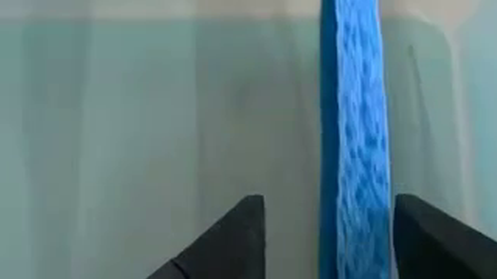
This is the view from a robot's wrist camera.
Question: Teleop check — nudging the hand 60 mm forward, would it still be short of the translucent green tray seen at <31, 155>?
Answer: yep

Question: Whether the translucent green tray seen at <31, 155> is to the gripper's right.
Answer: nope

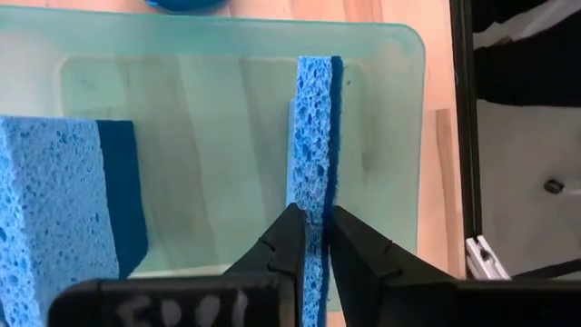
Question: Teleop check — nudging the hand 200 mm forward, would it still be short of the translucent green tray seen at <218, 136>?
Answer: nope

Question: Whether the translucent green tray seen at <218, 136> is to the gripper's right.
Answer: nope

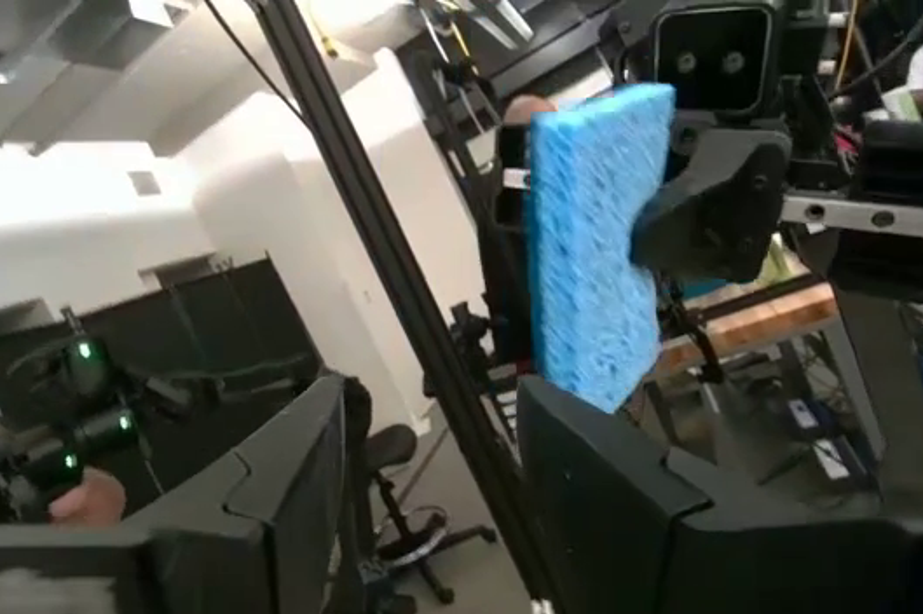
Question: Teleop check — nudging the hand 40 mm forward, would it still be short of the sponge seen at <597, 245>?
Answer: yep

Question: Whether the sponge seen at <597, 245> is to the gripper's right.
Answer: yep

